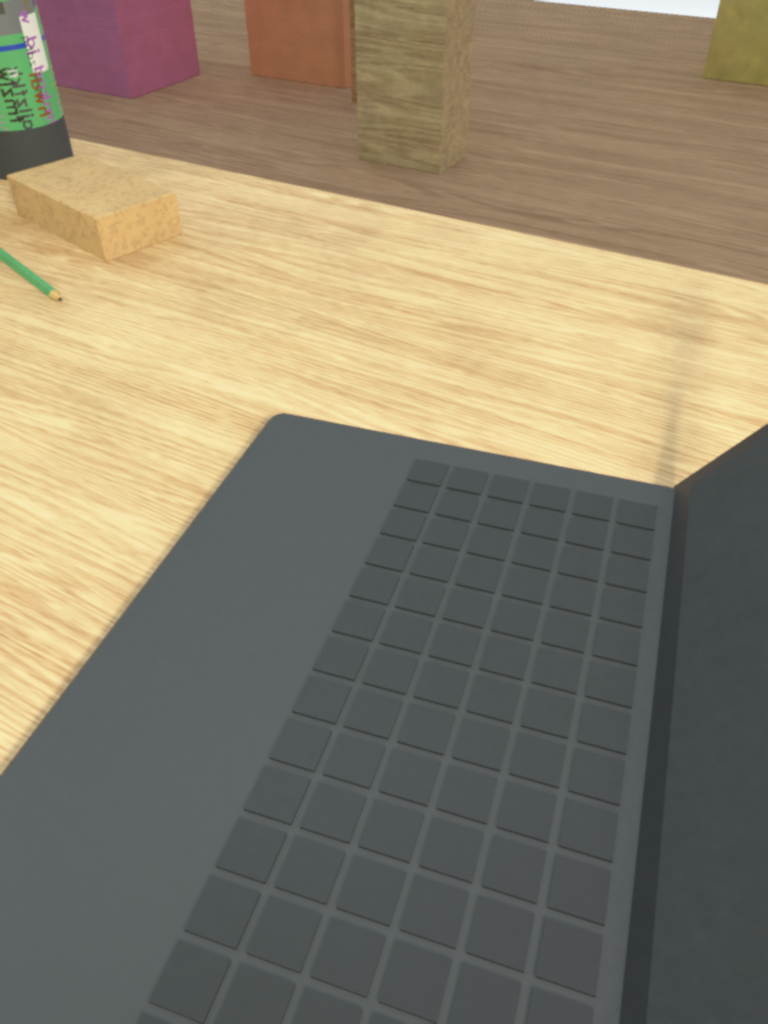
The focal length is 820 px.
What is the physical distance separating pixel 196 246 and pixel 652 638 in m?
0.448

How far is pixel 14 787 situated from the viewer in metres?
0.262

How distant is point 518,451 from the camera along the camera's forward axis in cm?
41.3

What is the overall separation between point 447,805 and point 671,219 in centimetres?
222.2

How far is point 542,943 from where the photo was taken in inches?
8.86

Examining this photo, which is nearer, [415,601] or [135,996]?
[135,996]

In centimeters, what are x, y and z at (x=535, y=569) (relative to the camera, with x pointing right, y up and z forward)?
(6.2, -2.3, 33.4)

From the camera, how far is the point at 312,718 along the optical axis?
0.281 m

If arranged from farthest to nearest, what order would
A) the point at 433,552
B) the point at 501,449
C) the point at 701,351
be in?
the point at 701,351 → the point at 501,449 → the point at 433,552

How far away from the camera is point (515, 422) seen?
432 millimetres

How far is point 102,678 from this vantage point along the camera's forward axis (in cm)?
29.4

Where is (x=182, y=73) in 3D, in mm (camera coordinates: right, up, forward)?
(-785, 1708, 3192)

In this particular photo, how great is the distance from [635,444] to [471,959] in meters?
0.270

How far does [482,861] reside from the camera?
24.3cm

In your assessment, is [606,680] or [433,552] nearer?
[606,680]

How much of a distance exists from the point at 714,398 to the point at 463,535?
0.192 meters

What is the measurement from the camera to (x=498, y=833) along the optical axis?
0.250 m
